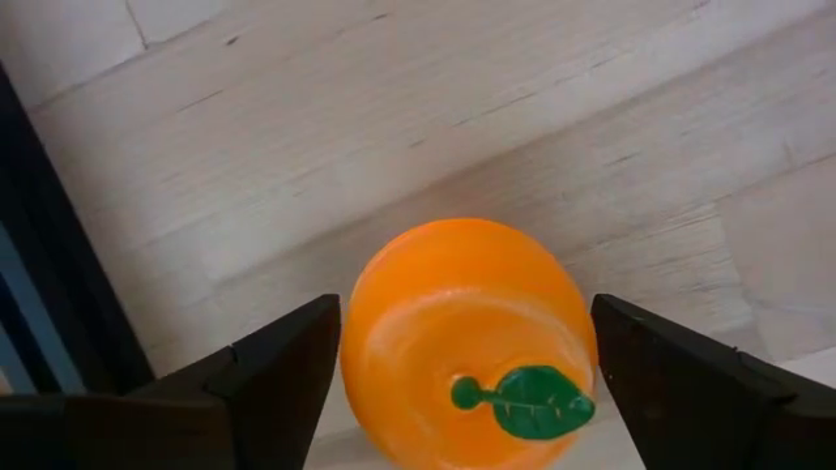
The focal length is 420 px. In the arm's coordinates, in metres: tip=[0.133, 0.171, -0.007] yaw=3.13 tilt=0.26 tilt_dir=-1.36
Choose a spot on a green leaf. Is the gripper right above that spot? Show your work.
Green leaf: at (533, 404)
Where the gripper would land: (460, 312)
Error right in the image ≈ 0.011 m
Error up in the image ≈ -0.006 m
Image right, in the arm's axes = (cos(yaw), sin(yaw)) = (cos(3.13), sin(3.13)) = (-1.000, 0.012)
Image up, in the arm's axes = (-sin(yaw), cos(yaw)) = (-0.012, -1.000)
Move = error right × image right + error up × image up = 0.011 × (-1.000, 0.012) + (-0.006) × (-0.012, -1.000) = (-0.011, 0.006) m
Goal = tip + move = (0.133, 0.171) + (-0.011, 0.006) = (0.122, 0.177) m
Distance to move = √((-0.011)² + 0.006²) = 0.013 m
Lined up (within 0.02 m)? 0.013 < 0.02, so yes
